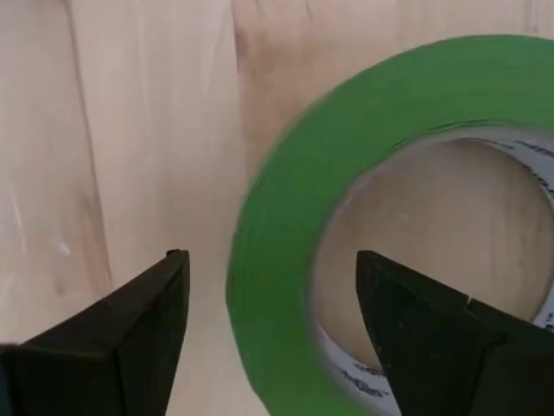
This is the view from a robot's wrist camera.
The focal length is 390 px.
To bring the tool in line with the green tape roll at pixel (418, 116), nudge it right.
